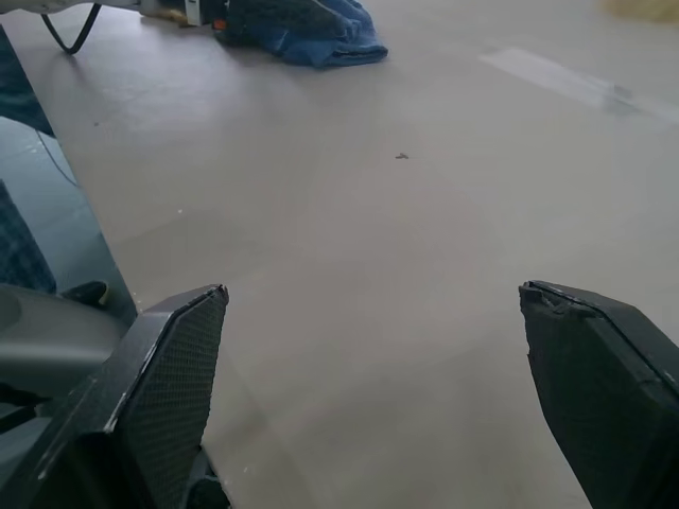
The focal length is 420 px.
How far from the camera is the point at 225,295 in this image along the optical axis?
105 mm

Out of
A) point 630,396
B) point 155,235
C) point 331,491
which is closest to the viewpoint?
point 630,396

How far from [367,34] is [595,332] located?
14.96 inches

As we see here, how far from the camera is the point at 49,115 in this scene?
0.304 meters

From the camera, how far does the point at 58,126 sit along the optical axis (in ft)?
0.958

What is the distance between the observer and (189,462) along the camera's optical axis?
7.3 cm

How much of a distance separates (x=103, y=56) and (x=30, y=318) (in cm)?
24.2

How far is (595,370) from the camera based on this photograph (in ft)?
0.230

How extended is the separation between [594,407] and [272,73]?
350 millimetres

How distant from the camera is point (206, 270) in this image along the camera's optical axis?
0.194m

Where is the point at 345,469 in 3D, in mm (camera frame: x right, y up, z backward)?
(3, -63, -121)

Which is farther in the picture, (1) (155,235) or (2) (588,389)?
(1) (155,235)

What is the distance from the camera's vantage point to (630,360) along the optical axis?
64mm

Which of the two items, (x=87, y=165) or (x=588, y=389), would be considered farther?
(x=87, y=165)

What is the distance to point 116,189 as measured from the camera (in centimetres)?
24.1

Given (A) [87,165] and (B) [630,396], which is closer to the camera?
(B) [630,396]

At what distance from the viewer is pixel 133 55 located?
382mm

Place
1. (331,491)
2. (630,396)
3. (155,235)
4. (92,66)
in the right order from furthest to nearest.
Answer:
(92,66)
(155,235)
(331,491)
(630,396)

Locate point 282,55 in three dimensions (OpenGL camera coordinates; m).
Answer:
(-0.046, 0.180, -0.377)

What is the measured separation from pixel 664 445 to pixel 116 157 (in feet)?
0.958

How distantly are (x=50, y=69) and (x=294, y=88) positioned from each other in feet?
0.714

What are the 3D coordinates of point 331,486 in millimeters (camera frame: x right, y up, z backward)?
(-1, -66, -119)

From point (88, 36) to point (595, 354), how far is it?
1.665 feet
